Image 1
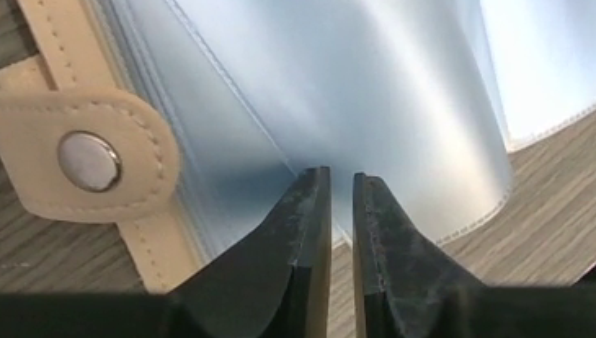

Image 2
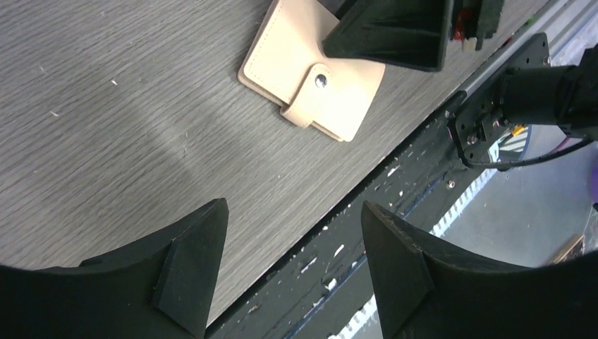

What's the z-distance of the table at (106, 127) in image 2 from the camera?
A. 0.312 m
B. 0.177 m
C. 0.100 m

B. 0.177 m

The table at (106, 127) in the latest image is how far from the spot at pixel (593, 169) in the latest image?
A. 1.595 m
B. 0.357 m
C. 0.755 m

C. 0.755 m

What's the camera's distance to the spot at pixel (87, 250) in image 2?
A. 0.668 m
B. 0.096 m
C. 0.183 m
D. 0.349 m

C. 0.183 m

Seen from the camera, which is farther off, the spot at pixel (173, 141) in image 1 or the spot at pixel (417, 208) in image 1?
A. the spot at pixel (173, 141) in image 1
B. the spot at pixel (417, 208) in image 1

B. the spot at pixel (417, 208) in image 1

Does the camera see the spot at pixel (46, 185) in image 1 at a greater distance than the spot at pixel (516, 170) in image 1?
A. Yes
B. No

B. No

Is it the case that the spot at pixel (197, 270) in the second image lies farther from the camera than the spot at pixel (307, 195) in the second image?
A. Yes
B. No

B. No

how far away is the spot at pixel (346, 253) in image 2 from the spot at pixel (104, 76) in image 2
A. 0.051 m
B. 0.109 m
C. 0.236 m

C. 0.236 m

